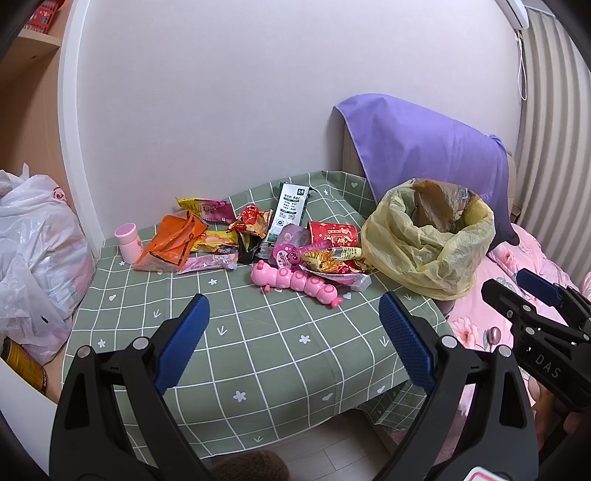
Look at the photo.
Question: Let me know the depth of the open yellow trash bag located at <428, 240>.
1: 74.9 cm 2: 30.2 cm 3: 19.2 cm 4: 47.6 cm
Answer: 2

Question: Using depth, how far is the green checked table located at <258, 343> from the point at <262, 241>?
1: 13.2 cm 2: 8.8 cm 3: 19.8 cm 4: 29.7 cm
Answer: 3

Question: How far does the camera sit from the green checked table located at <258, 343>?
1: 45.3 cm 2: 26.7 cm
Answer: 2

Question: Tell me how much more distant the point at <151, 207> is than the orange wrapper located at <173, 240>.
1: 7.0 cm 2: 3.5 cm
Answer: 1

Question: Depth to the pink cup located at <127, 240>, please.
1: 19.1 cm 2: 35.1 cm
Answer: 2

